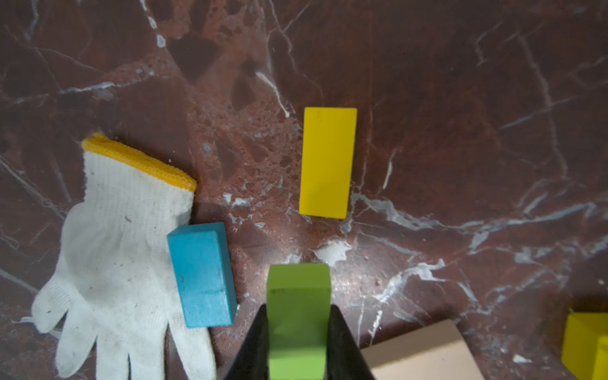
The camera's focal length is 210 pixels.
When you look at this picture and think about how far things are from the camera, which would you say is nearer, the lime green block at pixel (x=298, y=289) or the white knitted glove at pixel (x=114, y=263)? lime green block
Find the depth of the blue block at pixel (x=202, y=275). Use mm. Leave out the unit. 128
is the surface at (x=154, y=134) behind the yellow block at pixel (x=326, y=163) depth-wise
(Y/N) Y
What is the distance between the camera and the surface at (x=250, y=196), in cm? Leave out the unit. 13
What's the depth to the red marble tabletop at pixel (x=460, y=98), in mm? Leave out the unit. 100
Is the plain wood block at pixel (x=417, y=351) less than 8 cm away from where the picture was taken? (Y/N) N
